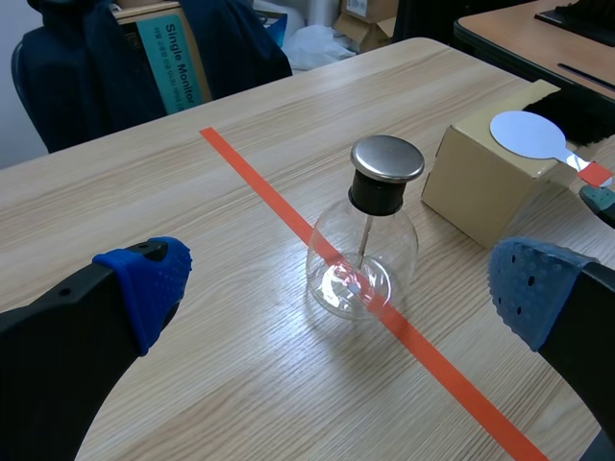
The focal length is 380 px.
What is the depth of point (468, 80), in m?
0.635
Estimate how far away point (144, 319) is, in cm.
9.1
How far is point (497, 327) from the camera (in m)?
0.342
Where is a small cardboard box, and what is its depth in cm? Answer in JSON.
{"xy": [479, 186], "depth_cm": 37.2}
